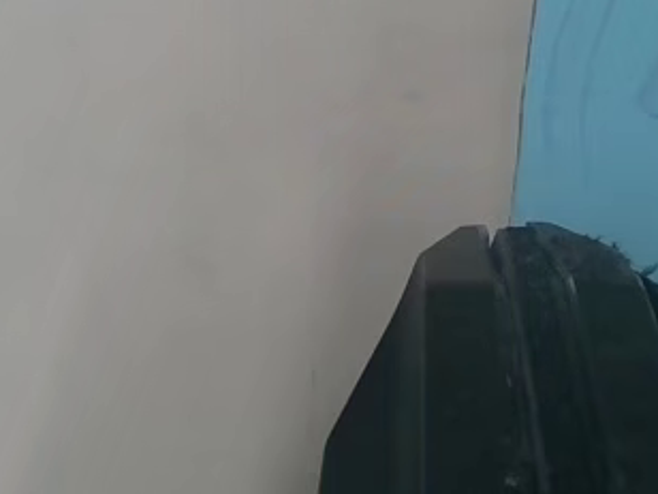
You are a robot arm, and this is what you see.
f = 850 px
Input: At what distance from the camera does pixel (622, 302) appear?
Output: I'd estimate 0.068 m.
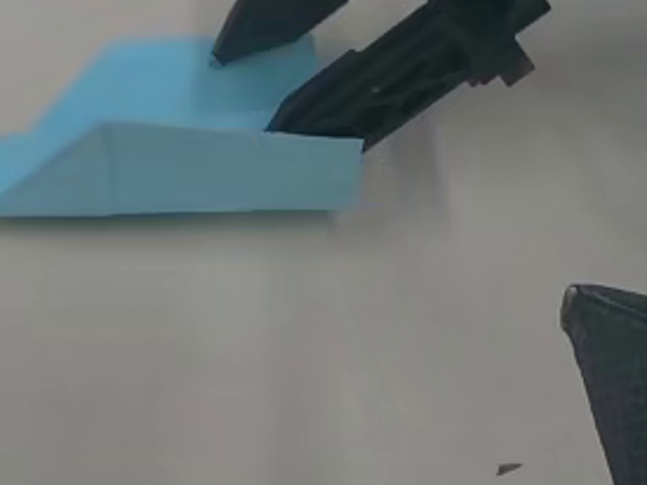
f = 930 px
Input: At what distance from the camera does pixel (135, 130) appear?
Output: I'd estimate 0.266 m.
